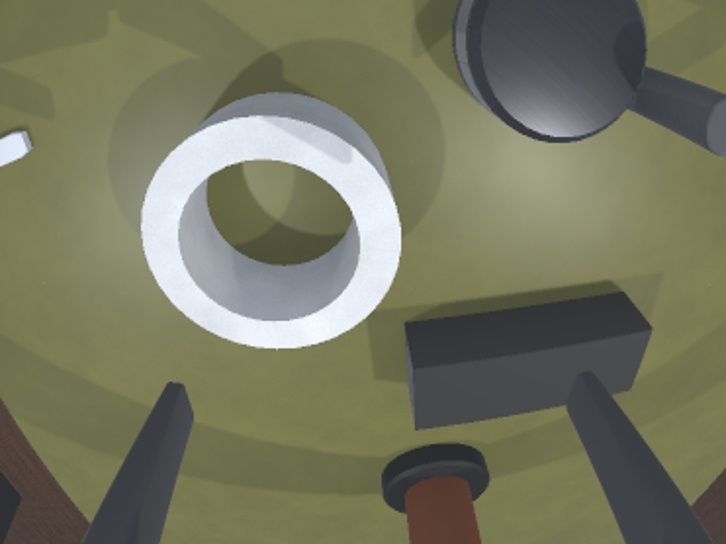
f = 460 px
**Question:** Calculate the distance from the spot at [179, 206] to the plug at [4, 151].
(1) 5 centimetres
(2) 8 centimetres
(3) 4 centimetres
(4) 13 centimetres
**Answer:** 4

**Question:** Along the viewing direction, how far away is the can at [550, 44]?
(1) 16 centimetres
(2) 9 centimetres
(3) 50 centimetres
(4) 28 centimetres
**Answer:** 1

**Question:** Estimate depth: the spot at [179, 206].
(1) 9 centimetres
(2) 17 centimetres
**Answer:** 2

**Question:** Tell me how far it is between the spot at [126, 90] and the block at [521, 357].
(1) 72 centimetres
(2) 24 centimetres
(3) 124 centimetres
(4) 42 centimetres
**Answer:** 2

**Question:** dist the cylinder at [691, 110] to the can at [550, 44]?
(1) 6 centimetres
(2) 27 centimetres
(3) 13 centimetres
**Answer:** 1

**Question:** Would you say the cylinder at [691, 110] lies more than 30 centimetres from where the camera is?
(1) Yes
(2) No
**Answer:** 2

